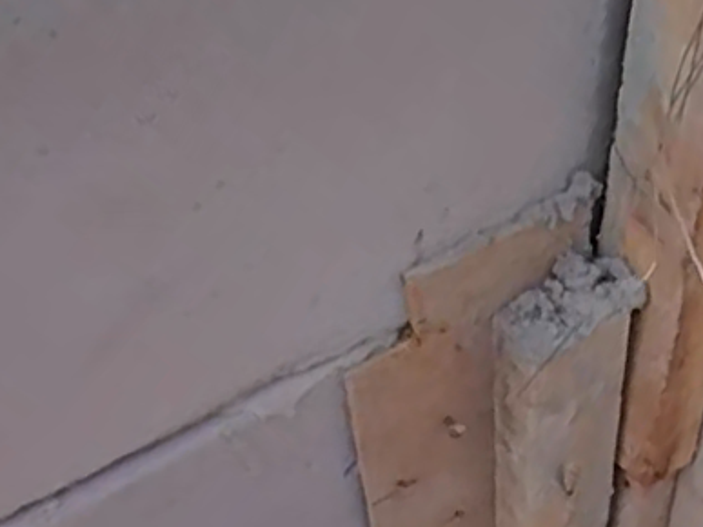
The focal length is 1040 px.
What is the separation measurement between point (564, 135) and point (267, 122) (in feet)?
0.458

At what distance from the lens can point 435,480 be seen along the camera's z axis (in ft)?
1.712

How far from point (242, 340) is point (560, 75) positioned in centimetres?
16.8

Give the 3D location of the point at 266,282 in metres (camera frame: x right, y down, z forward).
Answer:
(-0.032, 0.008, 0.414)

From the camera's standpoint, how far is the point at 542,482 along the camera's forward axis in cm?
50.5

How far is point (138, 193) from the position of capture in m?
0.363

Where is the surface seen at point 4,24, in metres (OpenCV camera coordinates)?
(-0.093, -0.064, 0.311)

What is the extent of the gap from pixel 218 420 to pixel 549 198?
17.2cm

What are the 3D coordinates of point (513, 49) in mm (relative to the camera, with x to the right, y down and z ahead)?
(64, -82, 411)

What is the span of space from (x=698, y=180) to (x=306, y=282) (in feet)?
0.537

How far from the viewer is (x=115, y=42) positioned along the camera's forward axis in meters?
0.329

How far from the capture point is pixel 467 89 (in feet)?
1.352

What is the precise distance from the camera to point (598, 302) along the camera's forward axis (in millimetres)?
462

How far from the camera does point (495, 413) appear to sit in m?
0.514

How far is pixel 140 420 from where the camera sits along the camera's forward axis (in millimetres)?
419

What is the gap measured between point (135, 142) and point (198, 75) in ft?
0.097

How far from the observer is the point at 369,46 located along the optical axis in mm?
383
